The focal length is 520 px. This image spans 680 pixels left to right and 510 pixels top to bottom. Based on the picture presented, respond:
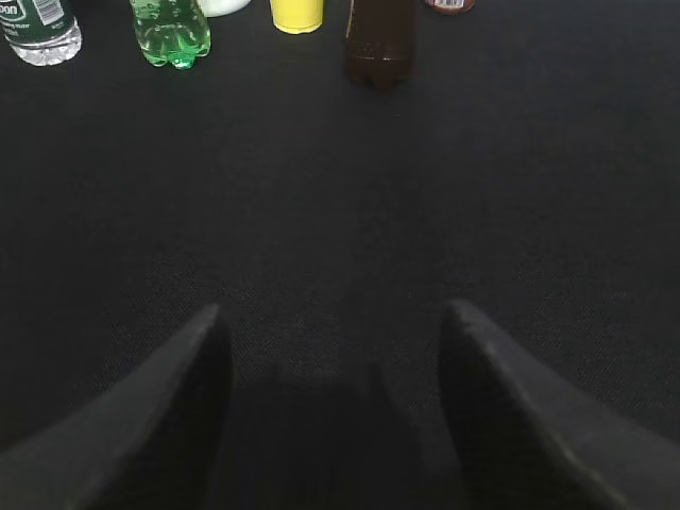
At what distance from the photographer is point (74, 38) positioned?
1.420 feet

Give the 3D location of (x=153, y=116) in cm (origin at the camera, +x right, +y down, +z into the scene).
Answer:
(-14.1, -8.9, 39.1)

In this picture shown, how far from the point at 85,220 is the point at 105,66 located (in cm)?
15.8

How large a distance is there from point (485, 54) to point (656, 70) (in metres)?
0.133

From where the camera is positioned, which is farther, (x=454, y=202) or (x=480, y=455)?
(x=454, y=202)

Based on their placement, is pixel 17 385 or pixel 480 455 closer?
pixel 480 455

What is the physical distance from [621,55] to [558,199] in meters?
0.172

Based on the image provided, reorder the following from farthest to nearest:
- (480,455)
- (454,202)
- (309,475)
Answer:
(454,202) > (309,475) > (480,455)

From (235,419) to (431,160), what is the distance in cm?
21.0

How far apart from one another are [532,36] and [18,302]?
42.7 centimetres

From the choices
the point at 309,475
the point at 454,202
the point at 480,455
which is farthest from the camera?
the point at 454,202

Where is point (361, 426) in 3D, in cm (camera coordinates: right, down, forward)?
(1.0, 9.5, 26.0)

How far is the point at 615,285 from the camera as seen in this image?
304 mm

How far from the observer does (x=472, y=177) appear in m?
0.352

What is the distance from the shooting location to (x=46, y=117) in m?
0.391

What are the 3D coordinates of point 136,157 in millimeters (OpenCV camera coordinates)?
(-144, -55, 367)

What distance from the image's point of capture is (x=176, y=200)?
1.130 feet

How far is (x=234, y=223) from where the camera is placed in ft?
1.091

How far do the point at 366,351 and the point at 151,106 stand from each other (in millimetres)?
252

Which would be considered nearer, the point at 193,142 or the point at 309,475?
the point at 309,475

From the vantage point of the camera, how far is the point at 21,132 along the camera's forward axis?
382mm

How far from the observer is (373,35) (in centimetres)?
38.6

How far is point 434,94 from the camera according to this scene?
402mm
